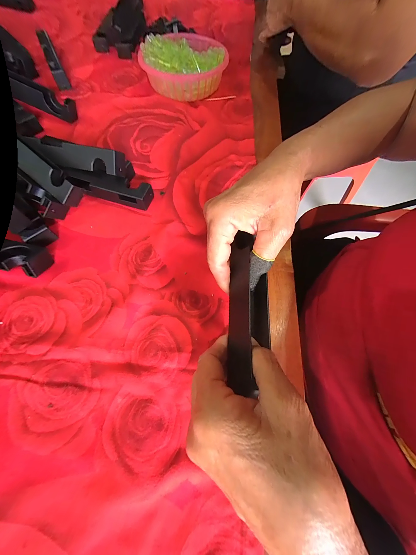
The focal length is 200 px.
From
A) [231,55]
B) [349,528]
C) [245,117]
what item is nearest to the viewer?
[349,528]

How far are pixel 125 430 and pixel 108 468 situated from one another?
27 mm

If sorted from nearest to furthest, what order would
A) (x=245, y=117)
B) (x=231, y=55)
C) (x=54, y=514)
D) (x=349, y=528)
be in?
(x=349, y=528) → (x=54, y=514) → (x=245, y=117) → (x=231, y=55)

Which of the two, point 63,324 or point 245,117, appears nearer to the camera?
point 63,324

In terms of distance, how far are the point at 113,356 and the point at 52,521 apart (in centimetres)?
12.4

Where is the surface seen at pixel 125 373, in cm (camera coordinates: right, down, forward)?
(-8.2, 9.6, 19.8)

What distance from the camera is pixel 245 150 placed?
34.2 centimetres

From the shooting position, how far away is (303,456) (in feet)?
0.334

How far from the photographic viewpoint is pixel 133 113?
0.375 meters

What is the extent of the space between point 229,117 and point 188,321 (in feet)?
1.279

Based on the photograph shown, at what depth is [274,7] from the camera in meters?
0.412

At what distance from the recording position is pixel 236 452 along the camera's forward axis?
0.106 m

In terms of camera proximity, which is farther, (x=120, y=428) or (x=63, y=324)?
(x=63, y=324)

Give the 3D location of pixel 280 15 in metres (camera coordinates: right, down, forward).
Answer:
(0.152, -0.551, 0.417)

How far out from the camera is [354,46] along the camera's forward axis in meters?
0.322

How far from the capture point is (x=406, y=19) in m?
0.286

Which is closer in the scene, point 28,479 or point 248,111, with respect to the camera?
point 28,479

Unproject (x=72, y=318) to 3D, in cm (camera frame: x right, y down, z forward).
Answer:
(-15.1, 4.6, 22.1)

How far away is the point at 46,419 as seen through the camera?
7.25 inches

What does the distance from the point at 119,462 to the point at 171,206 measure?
0.281 m

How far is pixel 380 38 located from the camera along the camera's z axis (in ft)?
1.004

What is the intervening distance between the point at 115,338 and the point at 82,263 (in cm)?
10.8

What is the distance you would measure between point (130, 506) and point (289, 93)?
0.857 m
